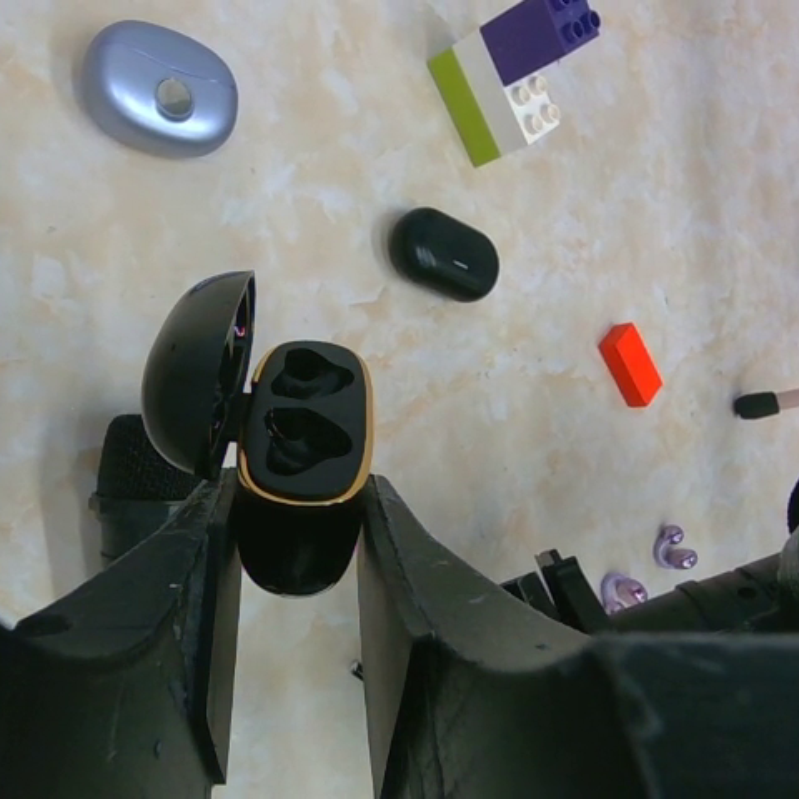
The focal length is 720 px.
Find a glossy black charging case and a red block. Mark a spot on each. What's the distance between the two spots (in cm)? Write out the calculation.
Glossy black charging case: pixel (443, 257), depth: about 35.8 cm
Red block: pixel (625, 350), depth: about 45.4 cm
Offset in the image plane: about 14.1 cm
Depth offset = 45.4 - 35.8 = 9.6 cm
Straight-line distance = sqrt(offset in the image plane^2 + depth offset^2) = sqrt(14.1^2 + 9.6^2) = 17.1 cm
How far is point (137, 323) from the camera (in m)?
0.296
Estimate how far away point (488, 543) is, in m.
0.397
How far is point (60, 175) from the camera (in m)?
0.282
